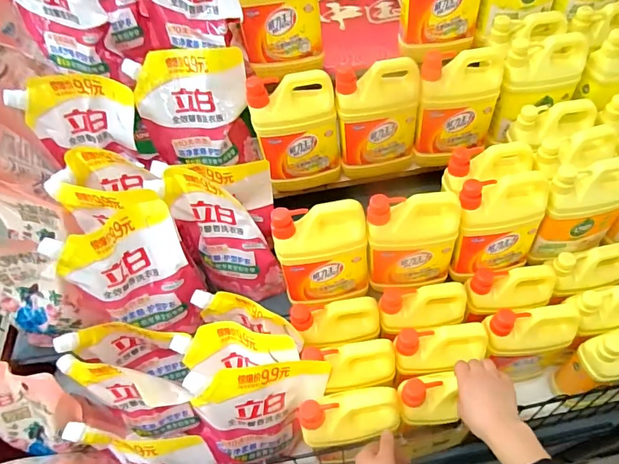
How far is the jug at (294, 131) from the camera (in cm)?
73.6
